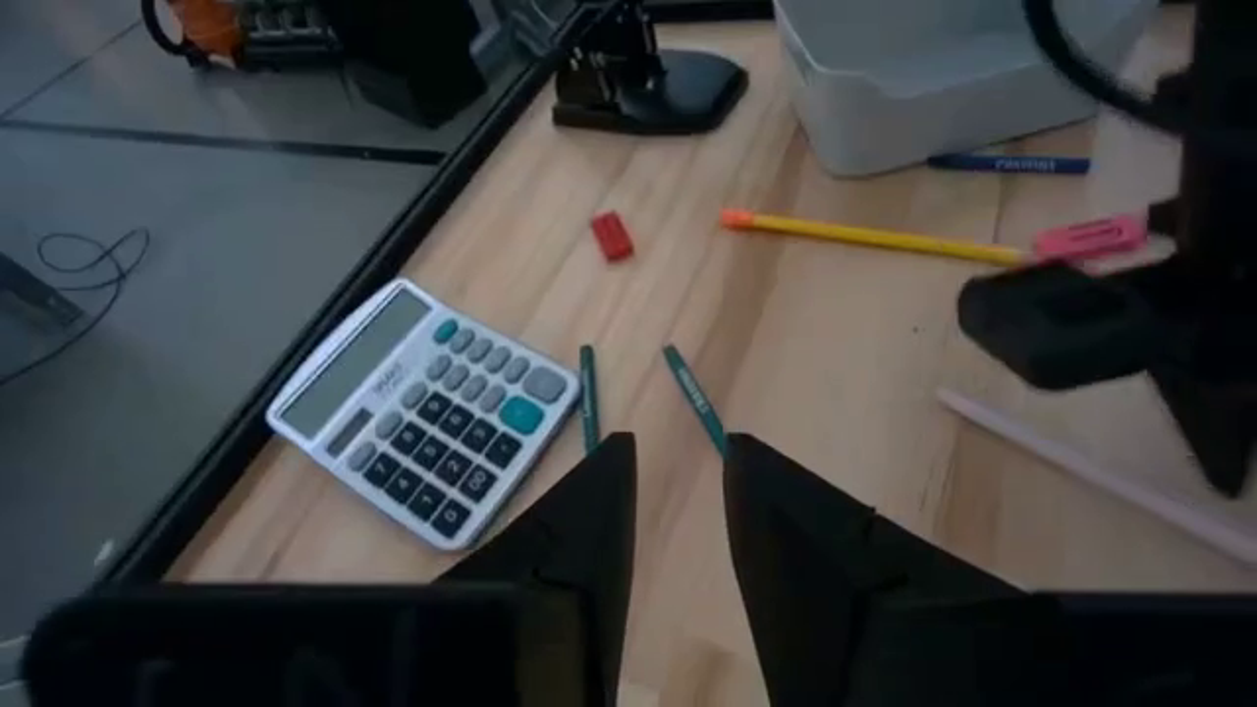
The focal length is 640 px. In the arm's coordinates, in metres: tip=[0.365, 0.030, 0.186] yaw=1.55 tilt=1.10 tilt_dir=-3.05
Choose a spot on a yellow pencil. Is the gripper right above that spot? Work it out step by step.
Yellow pencil: pixel (865, 236)
Going straight down, the gripper lands: below the picture
Error right in the picture ≈ 0.095 m
Error up in the picture ≈ 0.249 m
Picture right, in the arm's axes = (cos(yaw), sin(yaw)) = (cos(1.55), sin(1.55)) = (0.021, 1.000)
Picture up, in the arm's axes = (-sin(yaw), cos(yaw)) = (-1.000, 0.021)
Move = error right × picture right + error up × picture up = 0.095 × (0.021, 1.000) + 0.249 × (-1.000, 0.021) = (-0.247, 0.100) m
Target = tip + move = (0.365, 0.030) + (-0.247, 0.100) = (0.118, 0.130) m
Distance to move = √((-0.247)² + 0.100²) = 0.266 m
Lined up (within 0.02 m)? 0.266 ≥ 0.02, so no
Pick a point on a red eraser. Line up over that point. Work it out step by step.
Red eraser: pixel (613, 236)
Going straight down, the gripper lands: below the picture
Error right in the picture ≈ -0.060 m
Error up in the picture ≈ 0.293 m
Picture right, in the arm's axes = (cos(yaw), sin(yaw)) = (cos(1.55), sin(1.55)) = (0.021, 1.000)
Picture up, in the arm's axes = (-sin(yaw), cos(yaw)) = (-1.000, 0.021)
Move = error right × picture right + error up × picture up = -0.060 × (0.021, 1.000) + 0.293 × (-1.000, 0.021) = (-0.294, -0.054) m
Target = tip + move = (0.365, 0.030) + (-0.294, -0.054) = (0.071, -0.024) m
Distance to move = √((-0.294)² + (-0.054)²) = 0.299 m
Lined up to begin with (within 0.02 m)? 0.299 ≥ 0.02, so no
